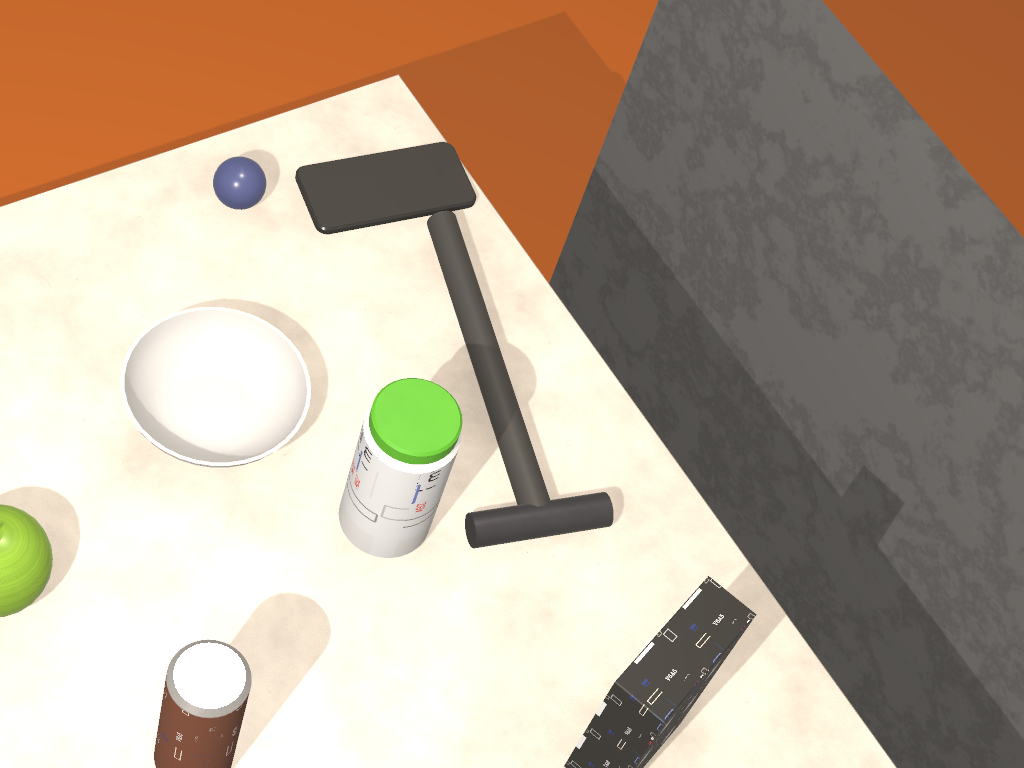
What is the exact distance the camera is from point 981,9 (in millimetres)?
2843

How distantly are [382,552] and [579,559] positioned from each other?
0.154 meters

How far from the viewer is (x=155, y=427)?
4.783ft

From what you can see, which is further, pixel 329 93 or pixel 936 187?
pixel 329 93

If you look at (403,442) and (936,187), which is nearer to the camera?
(403,442)

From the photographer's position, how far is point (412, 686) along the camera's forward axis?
1400 millimetres

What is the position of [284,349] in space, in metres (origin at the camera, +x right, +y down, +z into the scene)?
(-0.174, -0.026, 1.500)

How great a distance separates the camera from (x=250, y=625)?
4.590 feet

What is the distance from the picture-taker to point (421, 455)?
1332mm

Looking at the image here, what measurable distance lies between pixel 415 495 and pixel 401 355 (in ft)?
0.686

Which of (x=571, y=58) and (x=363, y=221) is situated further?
(x=571, y=58)

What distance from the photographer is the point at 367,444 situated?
1350 millimetres

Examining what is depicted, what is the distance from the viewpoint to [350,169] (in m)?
1.635

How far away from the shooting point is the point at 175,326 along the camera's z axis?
1.492 meters

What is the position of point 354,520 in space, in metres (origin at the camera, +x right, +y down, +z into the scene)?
(-0.114, 0.099, 1.422)

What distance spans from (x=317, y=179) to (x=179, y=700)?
54.8cm

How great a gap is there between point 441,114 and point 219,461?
1146 mm

